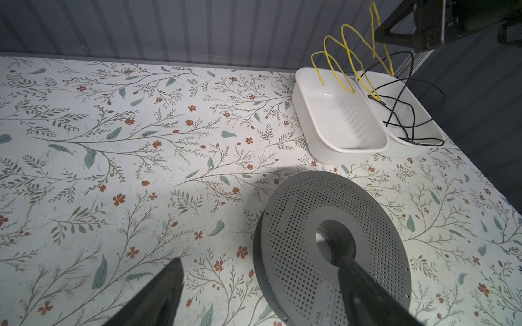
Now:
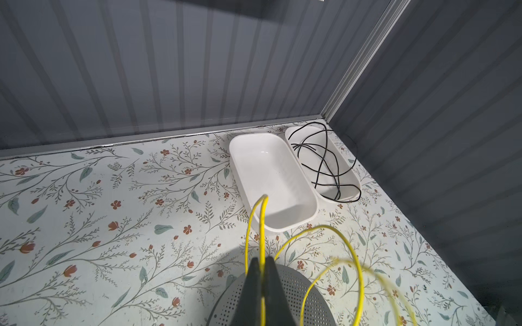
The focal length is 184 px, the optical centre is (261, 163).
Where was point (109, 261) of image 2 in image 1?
[185, 145]
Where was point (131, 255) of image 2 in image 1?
[202, 146]
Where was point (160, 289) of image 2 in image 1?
[223, 177]
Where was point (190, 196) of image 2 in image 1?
[253, 116]
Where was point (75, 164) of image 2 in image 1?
[163, 74]
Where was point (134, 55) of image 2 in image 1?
out of view
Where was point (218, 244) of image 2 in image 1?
[276, 159]
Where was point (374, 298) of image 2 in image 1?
[447, 255]
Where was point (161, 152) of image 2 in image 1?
[230, 78]
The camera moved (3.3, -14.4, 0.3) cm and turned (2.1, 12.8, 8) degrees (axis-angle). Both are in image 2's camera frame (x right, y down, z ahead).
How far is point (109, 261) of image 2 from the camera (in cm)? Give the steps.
Same point in image 1: (185, 145)
Lens distortion: small, but non-square pixels can throw off triangulation
Depth by eye ≈ 30.1 cm
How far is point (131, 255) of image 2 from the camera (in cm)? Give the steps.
Same point in image 1: (202, 146)
Lens distortion: small, but non-square pixels can throw off triangulation
Depth by eye ≈ 31.4 cm
